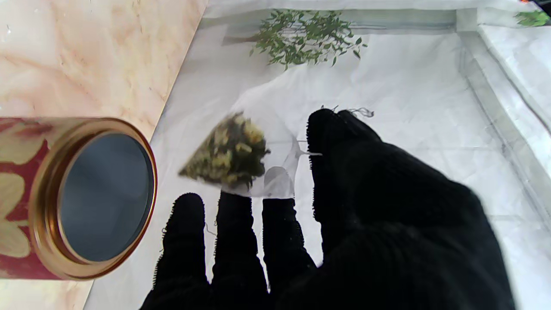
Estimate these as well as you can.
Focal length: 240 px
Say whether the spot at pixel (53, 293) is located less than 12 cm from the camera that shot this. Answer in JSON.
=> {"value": false}
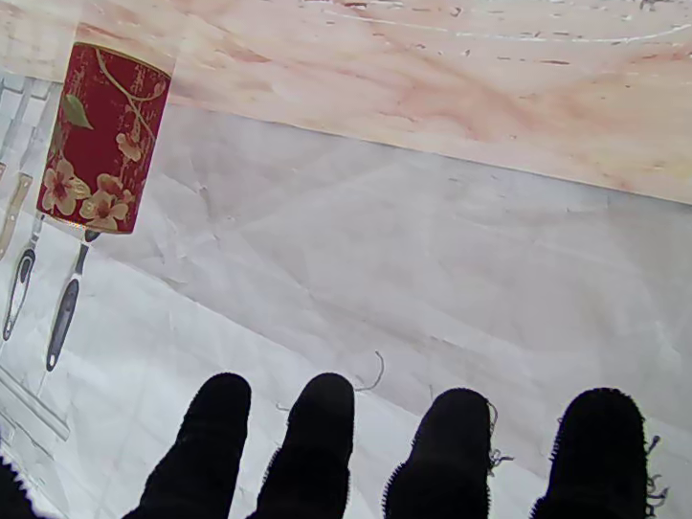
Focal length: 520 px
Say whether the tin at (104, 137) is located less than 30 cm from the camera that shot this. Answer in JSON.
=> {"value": false}
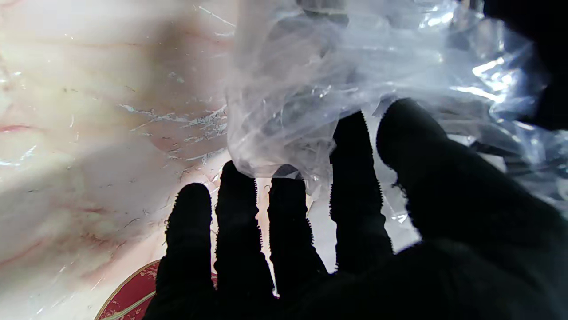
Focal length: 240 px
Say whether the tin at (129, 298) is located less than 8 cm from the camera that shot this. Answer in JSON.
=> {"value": false}
